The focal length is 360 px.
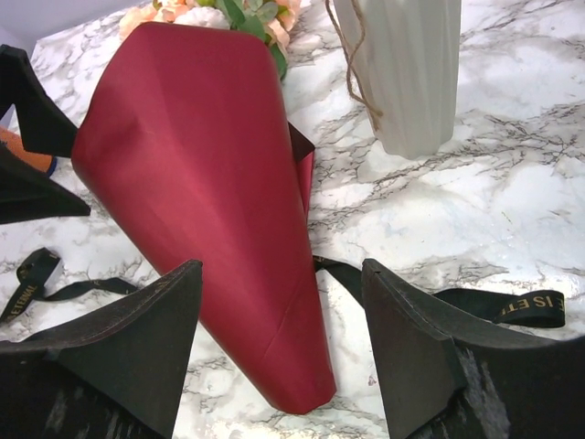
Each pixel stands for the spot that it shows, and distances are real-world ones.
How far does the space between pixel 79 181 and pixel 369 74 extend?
0.494 meters

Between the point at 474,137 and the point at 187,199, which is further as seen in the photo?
the point at 474,137

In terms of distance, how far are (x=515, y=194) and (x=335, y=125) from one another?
0.200m

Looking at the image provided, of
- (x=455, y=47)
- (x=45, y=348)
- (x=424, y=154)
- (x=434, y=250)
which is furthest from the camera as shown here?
(x=424, y=154)

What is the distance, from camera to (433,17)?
216mm

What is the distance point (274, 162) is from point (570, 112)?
0.281 m

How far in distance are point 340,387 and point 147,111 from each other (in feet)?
0.997

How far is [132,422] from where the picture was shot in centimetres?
8.6

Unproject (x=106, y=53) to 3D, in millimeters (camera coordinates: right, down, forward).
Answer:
(-340, -302, 639)

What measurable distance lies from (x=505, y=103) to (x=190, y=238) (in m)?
0.330

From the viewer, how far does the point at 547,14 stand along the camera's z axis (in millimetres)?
366

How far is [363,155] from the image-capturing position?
1.291 feet

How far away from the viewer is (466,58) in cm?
38.3

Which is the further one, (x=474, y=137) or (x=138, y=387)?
(x=474, y=137)

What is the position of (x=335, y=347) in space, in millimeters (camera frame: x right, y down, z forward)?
(39, 121, 344)

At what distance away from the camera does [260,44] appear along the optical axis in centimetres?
39.6

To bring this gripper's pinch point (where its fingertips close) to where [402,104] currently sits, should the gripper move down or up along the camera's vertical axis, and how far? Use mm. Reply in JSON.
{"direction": "up", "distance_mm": 113}

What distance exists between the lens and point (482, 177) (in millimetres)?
341

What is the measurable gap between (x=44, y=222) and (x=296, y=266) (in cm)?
45.6

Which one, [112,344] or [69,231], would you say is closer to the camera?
[112,344]

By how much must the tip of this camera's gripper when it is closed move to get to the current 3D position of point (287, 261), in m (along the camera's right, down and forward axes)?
(-0.001, 0.017, 0.183)

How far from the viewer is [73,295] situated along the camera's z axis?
19.21 inches

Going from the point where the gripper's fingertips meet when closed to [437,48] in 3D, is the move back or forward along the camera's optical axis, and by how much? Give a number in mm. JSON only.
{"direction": "forward", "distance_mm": 90}

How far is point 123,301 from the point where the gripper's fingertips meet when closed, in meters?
0.064

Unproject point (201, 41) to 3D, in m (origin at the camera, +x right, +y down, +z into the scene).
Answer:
(-0.092, -0.176, 0.349)

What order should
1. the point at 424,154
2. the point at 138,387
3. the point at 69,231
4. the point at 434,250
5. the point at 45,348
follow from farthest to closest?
the point at 69,231 → the point at 424,154 → the point at 434,250 → the point at 138,387 → the point at 45,348

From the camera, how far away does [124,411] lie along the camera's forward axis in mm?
82
